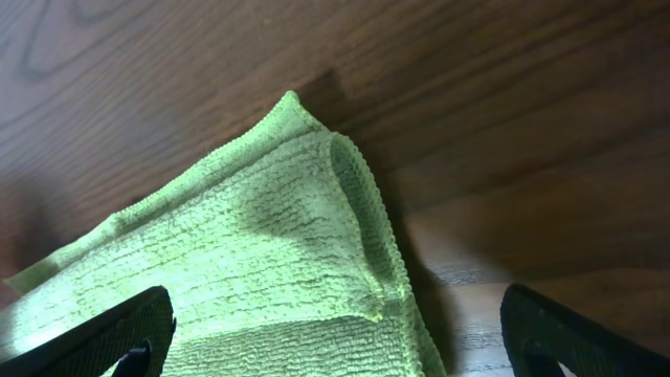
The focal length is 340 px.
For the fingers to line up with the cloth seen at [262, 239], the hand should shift 2.6 centimeters left.
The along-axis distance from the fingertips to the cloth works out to 3.6 centimeters.
